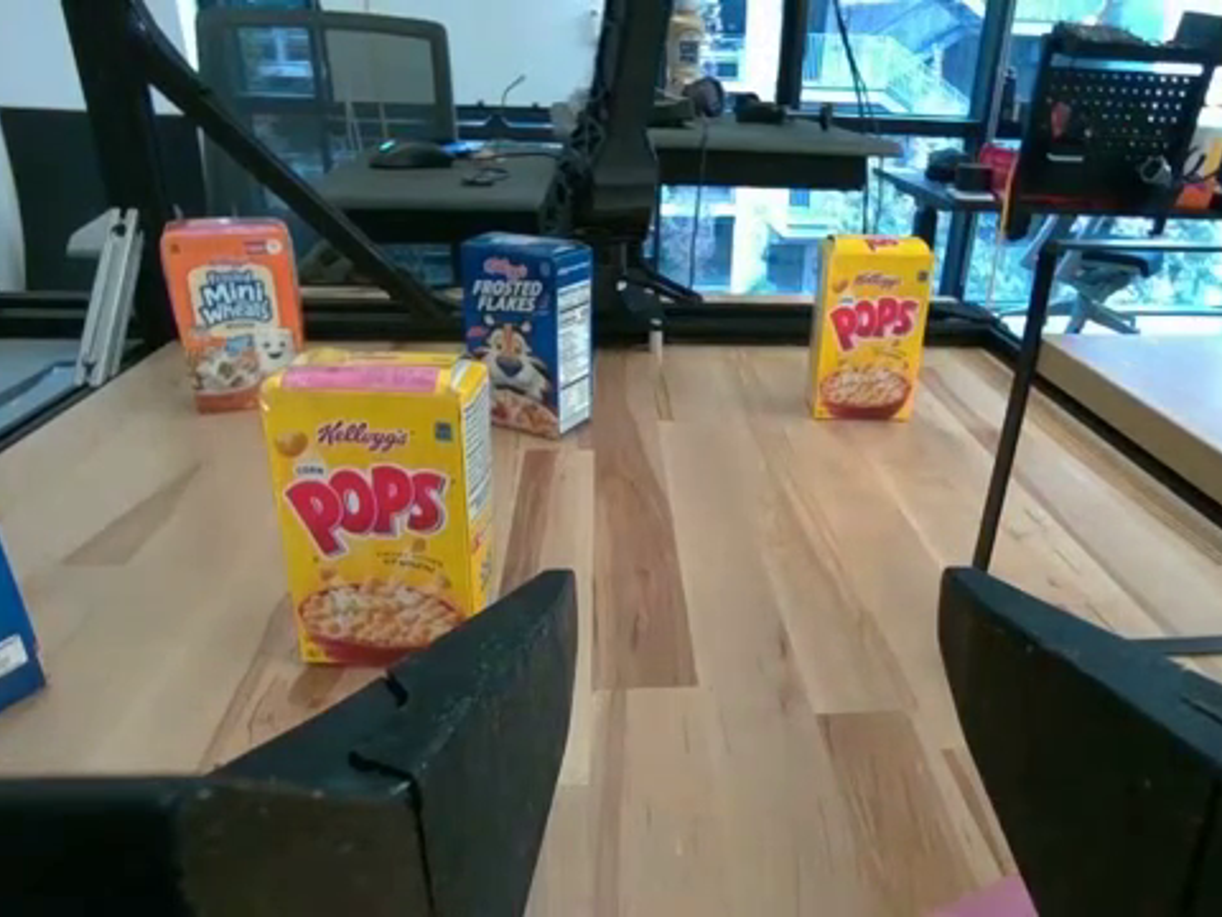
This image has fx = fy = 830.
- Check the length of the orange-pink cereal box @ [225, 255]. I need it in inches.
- 4.9 in.
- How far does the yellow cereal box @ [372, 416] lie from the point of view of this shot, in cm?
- 29.6 cm.
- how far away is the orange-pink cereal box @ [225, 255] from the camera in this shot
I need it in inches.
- 20.9 in.
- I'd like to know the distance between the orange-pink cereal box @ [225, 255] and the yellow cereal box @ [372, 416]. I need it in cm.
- 32.3 cm.
